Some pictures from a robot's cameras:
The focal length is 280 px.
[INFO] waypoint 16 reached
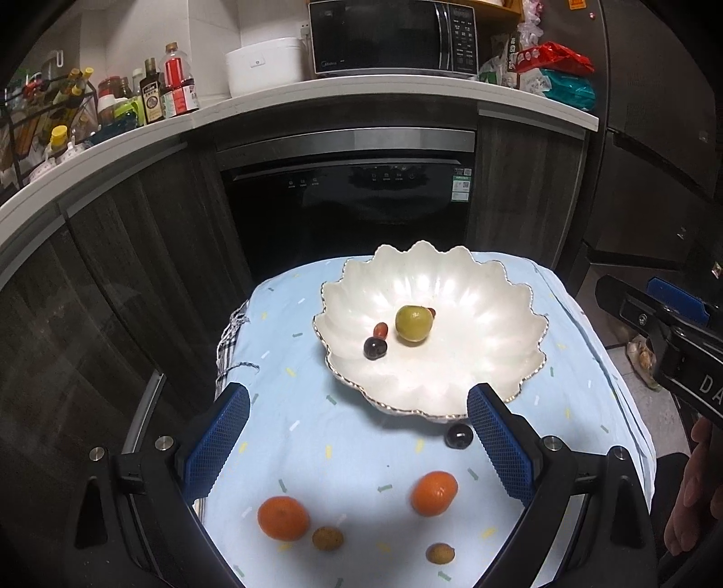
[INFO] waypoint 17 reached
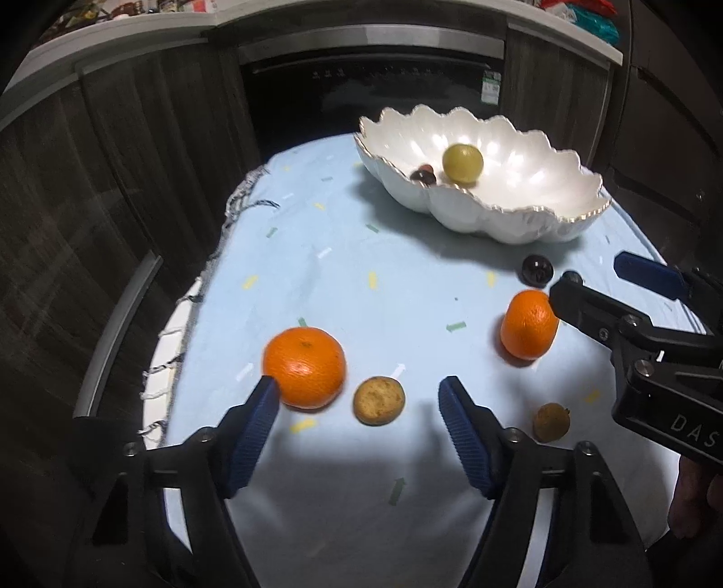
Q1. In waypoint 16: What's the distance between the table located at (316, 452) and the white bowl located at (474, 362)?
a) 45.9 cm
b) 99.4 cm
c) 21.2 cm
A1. c

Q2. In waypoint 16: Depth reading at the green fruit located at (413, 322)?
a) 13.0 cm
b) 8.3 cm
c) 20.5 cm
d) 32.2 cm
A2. d

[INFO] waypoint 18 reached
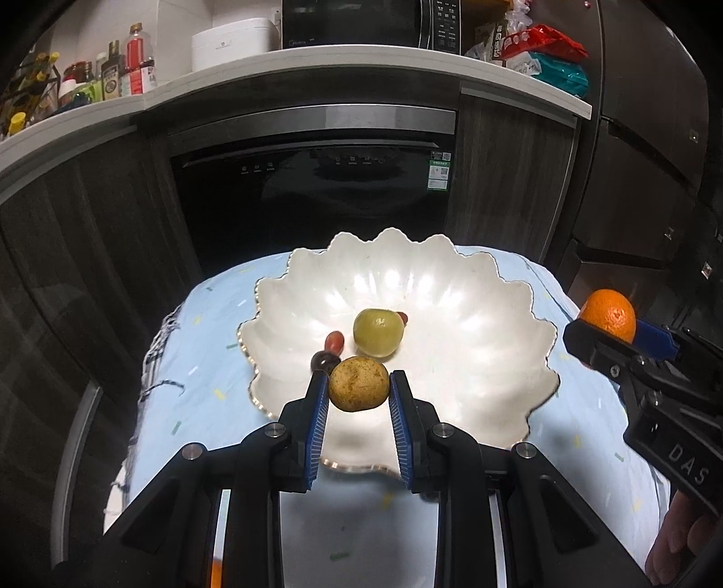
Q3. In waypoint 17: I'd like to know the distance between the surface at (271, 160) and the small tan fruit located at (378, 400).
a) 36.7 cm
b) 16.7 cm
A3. a

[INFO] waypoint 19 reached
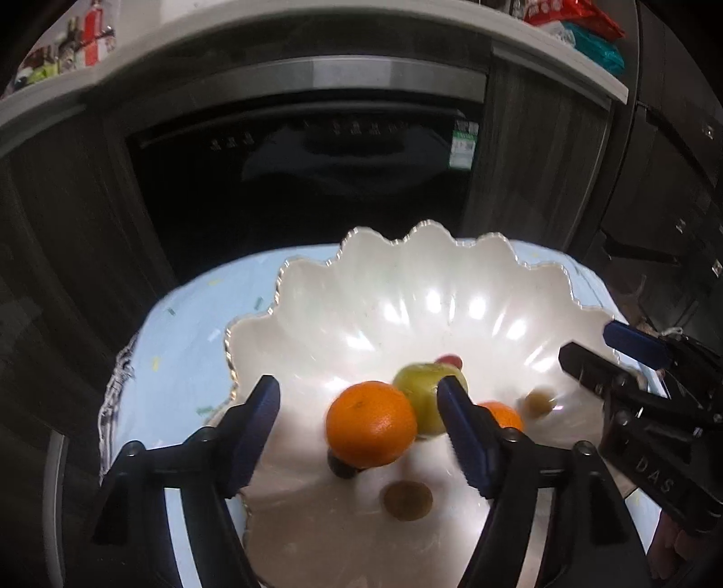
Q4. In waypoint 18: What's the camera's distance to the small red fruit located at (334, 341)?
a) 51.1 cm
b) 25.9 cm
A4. b

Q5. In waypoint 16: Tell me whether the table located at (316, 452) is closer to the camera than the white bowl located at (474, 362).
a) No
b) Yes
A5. b

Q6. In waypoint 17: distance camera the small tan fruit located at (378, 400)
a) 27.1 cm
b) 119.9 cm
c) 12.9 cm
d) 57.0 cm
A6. c

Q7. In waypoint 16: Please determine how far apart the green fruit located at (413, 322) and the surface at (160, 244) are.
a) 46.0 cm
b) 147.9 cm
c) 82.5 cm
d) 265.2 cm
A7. a

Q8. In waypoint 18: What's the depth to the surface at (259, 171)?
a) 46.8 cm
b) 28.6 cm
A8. a

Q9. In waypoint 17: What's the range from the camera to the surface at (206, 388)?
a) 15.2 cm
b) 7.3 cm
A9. a

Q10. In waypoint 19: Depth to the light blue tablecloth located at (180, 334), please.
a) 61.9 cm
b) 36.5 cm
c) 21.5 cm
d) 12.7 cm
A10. c

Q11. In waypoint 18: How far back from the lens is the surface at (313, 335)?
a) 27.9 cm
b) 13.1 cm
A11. a

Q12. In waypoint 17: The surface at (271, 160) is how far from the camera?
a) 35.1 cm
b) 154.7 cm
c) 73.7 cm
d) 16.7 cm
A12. a

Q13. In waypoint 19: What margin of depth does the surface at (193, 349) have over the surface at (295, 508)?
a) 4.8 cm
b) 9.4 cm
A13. b

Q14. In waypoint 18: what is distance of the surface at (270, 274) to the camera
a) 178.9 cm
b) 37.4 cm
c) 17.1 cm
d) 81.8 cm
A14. b

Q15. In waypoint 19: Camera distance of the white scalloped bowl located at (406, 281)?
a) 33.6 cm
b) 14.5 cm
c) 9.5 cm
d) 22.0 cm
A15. d

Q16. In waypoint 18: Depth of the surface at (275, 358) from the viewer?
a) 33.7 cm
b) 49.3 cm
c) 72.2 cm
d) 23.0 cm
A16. d

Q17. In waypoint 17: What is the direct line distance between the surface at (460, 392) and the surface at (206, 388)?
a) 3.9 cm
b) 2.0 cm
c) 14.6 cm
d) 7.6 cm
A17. c

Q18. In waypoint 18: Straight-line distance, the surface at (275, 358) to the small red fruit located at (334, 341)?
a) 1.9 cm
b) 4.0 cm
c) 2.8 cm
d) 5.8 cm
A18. d

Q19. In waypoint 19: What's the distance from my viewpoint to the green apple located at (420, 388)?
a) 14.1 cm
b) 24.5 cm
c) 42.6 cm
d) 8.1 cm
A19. a

